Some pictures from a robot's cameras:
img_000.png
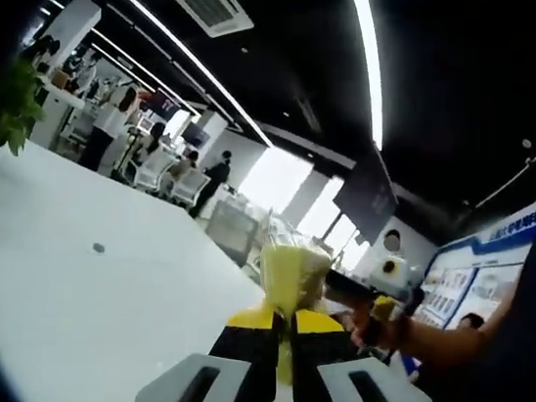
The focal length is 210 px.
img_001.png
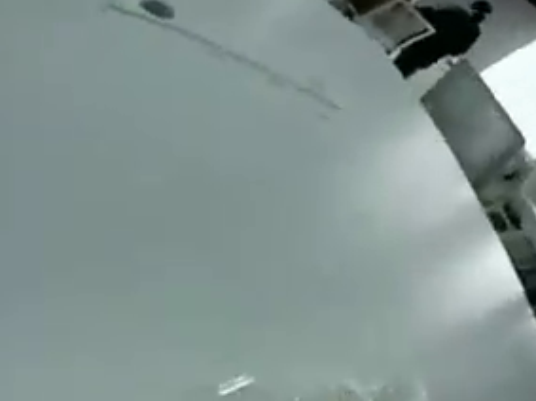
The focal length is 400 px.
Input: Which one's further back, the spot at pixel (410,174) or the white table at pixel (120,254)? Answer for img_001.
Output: The spot at pixel (410,174), it's more distant.
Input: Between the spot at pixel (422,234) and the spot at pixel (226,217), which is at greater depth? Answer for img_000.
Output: the spot at pixel (422,234)
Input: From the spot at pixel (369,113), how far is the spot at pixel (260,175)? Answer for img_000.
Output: Around 325 cm.
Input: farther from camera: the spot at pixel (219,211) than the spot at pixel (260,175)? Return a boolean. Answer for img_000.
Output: false
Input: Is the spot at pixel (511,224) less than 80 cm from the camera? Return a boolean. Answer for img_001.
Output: false
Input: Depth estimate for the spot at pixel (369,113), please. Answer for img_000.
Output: I'd estimate 248 cm.
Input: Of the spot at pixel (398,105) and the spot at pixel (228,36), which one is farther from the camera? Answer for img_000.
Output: My answer is the spot at pixel (228,36).
